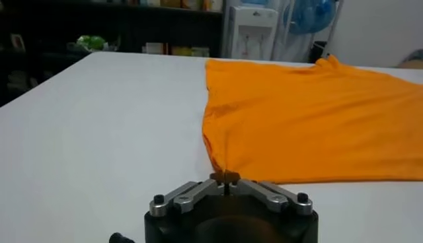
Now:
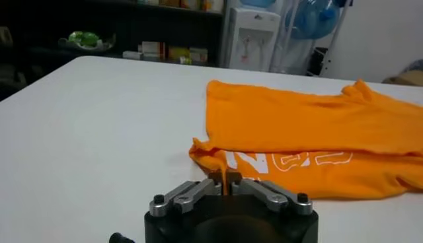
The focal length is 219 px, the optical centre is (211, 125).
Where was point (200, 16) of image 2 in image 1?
[200, 15]
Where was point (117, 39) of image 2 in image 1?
[122, 42]
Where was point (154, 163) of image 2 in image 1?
[166, 127]
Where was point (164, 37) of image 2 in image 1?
[167, 37]
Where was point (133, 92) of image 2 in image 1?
[144, 78]
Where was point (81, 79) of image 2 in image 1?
[98, 70]
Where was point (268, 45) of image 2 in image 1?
[267, 41]
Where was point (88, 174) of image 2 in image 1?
[114, 135]
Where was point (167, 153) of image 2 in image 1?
[176, 120]
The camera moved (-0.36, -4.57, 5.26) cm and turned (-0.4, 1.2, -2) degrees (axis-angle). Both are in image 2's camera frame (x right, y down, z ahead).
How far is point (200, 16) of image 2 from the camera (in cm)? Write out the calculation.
Match in image 1: (200, 15)
Lens distortion: small
With the camera's turn undone = (200, 15) rotated by (0.4, -1.2, 2) degrees = (199, 13)
Disparity in y = 13 - 16 = -3 px, too small to triangulate
Depth ~ 167.1 cm
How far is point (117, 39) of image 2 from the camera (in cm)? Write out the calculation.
Match in image 1: (122, 42)
Lens distortion: small
With the camera's turn undone = (122, 42) rotated by (0.4, -1.2, 2) degrees = (119, 36)
Disparity in y = 36 - 39 = -3 px, too small to triangulate
Depth ~ 173.6 cm
